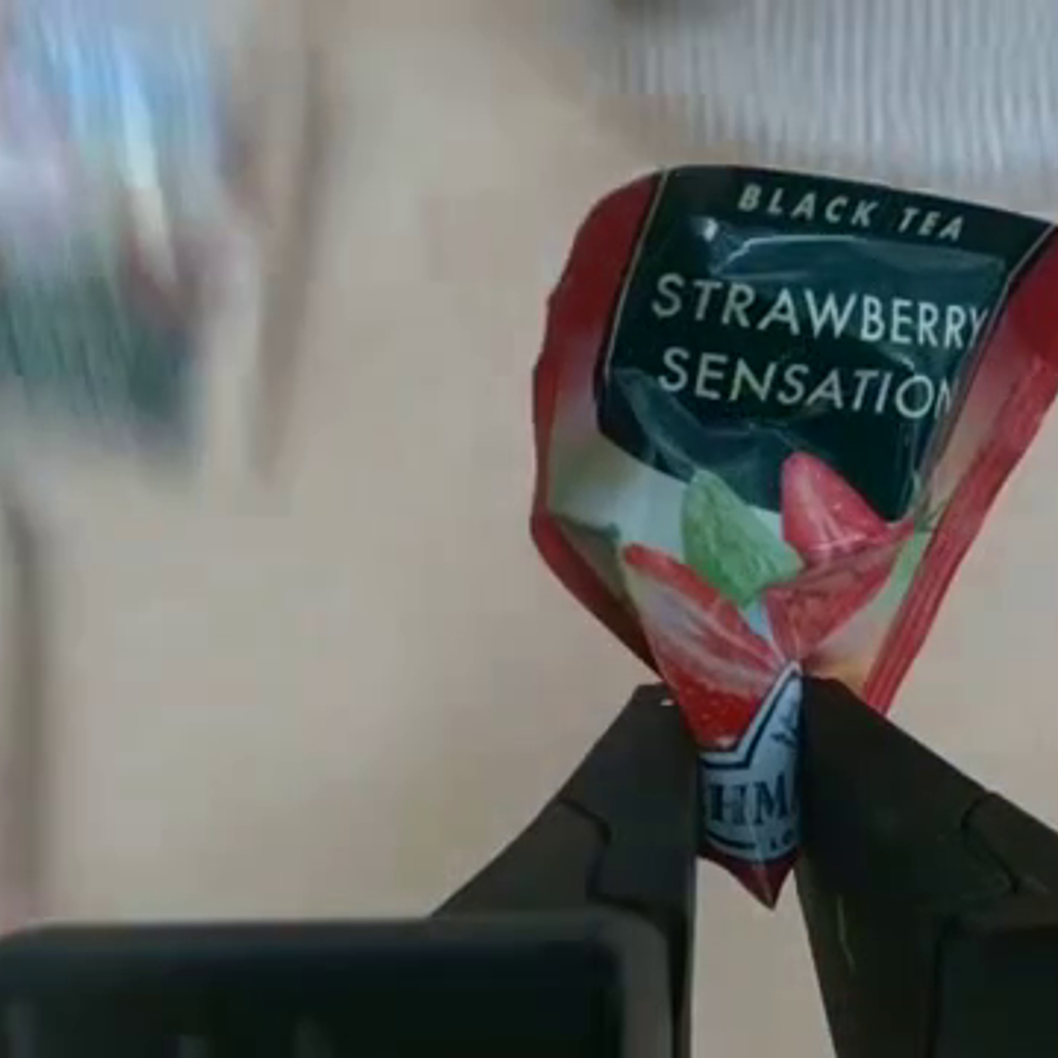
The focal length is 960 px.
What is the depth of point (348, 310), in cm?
16.4
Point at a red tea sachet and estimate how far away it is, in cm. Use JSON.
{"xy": [824, 333], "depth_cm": 9.1}
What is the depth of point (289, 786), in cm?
15.1
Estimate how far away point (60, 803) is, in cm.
14.5
